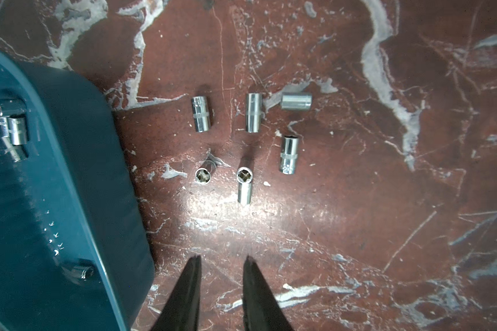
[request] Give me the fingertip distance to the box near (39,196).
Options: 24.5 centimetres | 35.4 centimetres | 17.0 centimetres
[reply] 24.5 centimetres
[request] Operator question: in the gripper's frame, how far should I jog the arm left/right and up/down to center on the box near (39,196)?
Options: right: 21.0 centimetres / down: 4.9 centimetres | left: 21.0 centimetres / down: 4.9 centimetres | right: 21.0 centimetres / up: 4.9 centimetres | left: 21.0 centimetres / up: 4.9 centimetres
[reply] left: 21.0 centimetres / down: 4.9 centimetres
